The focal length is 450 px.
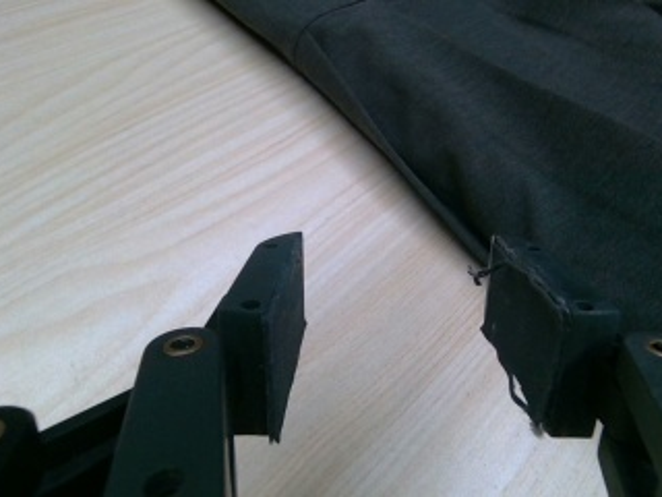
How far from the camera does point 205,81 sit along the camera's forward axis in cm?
23.9

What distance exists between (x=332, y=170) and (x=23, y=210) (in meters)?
0.126

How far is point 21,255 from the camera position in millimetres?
173

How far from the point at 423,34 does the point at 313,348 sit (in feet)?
0.590

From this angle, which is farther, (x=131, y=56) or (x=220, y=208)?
(x=131, y=56)

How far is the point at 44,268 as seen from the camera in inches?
6.72

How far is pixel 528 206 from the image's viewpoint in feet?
0.602

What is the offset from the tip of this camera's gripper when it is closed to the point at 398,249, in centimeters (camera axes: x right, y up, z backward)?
(1.2, 0.7, -7.7)

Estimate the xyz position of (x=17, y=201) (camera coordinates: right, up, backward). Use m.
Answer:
(-0.124, 0.019, -0.186)

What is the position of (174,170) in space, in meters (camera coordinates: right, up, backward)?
(-0.068, 0.034, -0.203)

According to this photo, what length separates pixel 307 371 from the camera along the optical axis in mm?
157

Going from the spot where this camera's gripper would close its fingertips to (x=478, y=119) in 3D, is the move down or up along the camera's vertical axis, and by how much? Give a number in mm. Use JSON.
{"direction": "up", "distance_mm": 68}

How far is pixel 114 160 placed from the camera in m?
0.203

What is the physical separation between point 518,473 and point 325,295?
0.296 ft

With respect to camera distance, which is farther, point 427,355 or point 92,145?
point 92,145

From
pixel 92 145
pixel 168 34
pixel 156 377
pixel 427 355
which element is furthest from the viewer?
pixel 168 34

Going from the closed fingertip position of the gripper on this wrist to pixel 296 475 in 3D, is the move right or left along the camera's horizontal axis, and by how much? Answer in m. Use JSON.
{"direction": "left", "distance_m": 0.027}

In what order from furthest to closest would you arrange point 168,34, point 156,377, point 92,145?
point 168,34 → point 92,145 → point 156,377

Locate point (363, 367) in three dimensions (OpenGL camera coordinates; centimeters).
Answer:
(1.2, -4.2, -16.0)

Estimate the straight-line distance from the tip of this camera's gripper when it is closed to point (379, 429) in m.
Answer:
0.064

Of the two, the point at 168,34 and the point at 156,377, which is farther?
the point at 168,34

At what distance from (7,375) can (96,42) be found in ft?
0.599

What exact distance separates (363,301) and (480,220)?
2.45 inches

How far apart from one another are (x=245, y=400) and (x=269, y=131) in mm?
168

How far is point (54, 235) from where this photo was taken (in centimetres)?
17.9

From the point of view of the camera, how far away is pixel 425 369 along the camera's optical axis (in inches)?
6.34

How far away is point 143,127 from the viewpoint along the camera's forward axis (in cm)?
21.6
